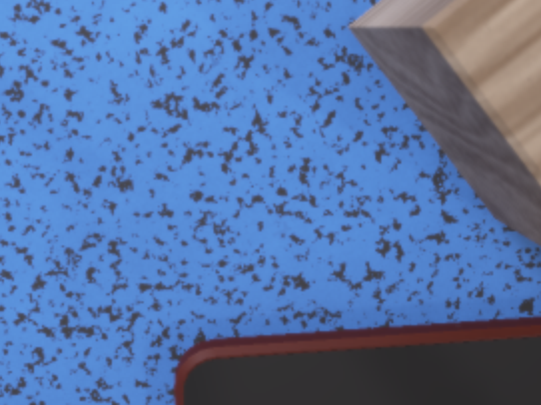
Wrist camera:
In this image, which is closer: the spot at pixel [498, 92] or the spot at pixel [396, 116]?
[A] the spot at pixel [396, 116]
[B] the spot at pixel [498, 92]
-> [B] the spot at pixel [498, 92]
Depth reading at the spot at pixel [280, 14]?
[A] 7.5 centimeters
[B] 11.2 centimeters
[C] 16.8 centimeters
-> [C] 16.8 centimeters
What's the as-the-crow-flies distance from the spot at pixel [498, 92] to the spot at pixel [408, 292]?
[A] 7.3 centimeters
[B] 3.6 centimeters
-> [A] 7.3 centimeters
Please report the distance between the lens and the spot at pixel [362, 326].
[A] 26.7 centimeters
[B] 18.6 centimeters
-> [B] 18.6 centimeters
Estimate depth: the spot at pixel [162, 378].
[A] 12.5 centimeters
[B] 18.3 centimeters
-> [B] 18.3 centimeters
